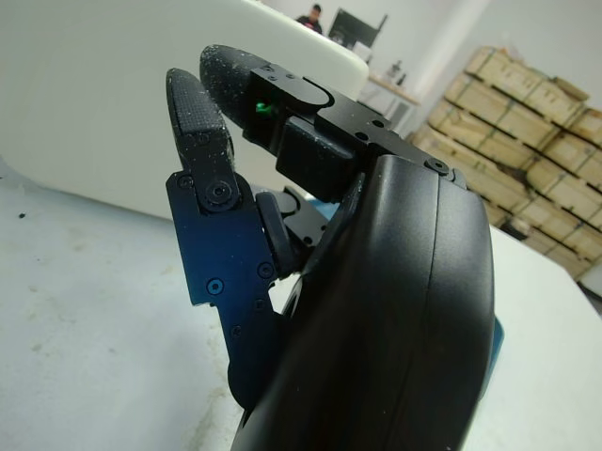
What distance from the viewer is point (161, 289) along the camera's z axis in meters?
0.17

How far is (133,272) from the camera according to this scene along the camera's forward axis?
0.565 ft

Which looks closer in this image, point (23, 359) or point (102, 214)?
point (23, 359)

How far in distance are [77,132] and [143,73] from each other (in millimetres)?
60

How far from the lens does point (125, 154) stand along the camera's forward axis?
7.55 inches

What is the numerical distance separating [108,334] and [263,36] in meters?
0.18

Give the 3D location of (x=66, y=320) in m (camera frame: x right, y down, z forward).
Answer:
(-0.112, 0.050, 0.140)

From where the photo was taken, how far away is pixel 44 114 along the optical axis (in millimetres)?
168

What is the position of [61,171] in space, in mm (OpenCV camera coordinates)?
(-156, -34, 191)

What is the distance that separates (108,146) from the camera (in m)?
0.19

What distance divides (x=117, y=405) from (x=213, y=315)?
2.45 inches

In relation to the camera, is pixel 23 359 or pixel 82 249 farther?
pixel 82 249

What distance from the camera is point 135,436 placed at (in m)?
0.12

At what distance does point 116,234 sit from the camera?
186mm

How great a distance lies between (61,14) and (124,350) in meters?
0.17

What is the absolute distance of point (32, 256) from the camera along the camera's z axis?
0.15m

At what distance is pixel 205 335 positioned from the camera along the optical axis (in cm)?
16.2

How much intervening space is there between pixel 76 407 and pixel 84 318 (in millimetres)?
42

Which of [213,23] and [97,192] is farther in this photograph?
[97,192]

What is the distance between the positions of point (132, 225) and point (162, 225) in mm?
19

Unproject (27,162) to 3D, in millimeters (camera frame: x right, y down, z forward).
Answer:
(-174, -39, 184)
